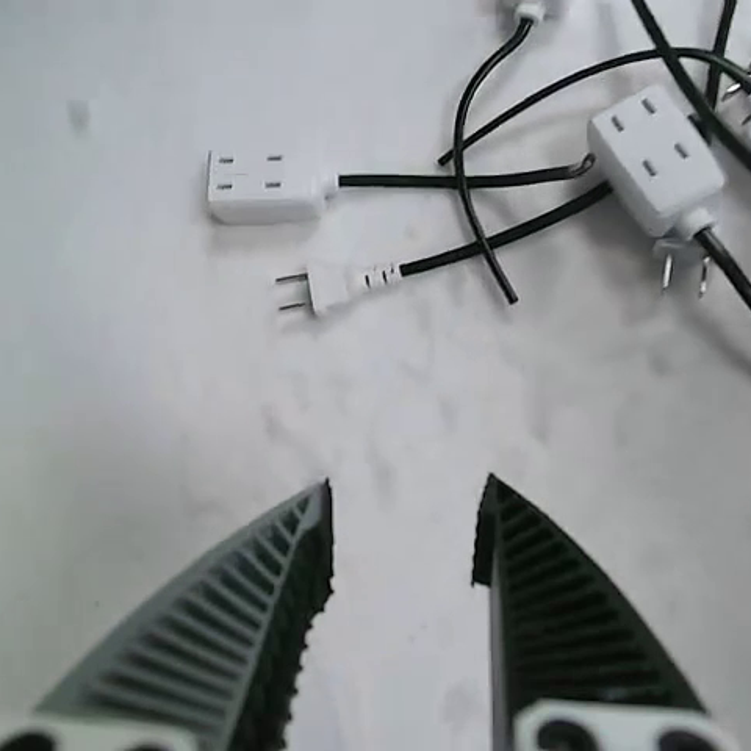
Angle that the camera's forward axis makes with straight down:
19°
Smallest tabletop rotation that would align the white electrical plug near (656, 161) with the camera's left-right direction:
65°
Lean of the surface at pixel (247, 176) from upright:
83°
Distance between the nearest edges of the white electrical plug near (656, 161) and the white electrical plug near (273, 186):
0.102 meters
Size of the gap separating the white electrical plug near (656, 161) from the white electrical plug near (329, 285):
0.084 meters
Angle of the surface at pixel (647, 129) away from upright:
81°
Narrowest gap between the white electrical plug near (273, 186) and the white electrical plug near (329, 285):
0.020 meters
